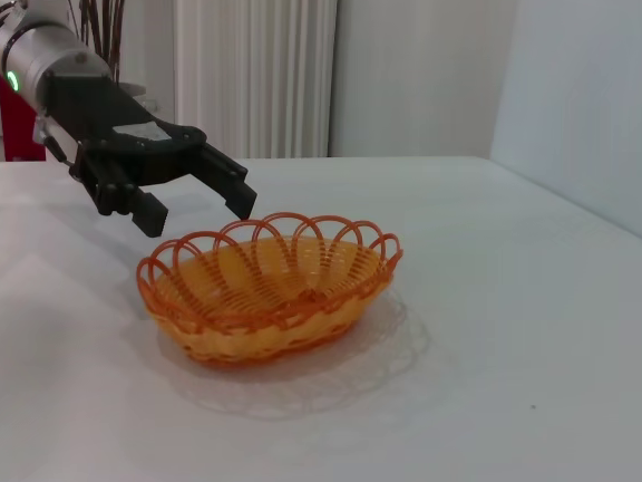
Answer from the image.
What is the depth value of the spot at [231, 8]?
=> I'd say 1.574 m.
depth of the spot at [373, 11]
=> The camera is 1.419 m from the spot at [373, 11].
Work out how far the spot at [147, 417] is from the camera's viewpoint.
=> The spot at [147, 417] sits about 0.315 m away.
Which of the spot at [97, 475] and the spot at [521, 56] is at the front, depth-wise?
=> Closer: the spot at [97, 475]
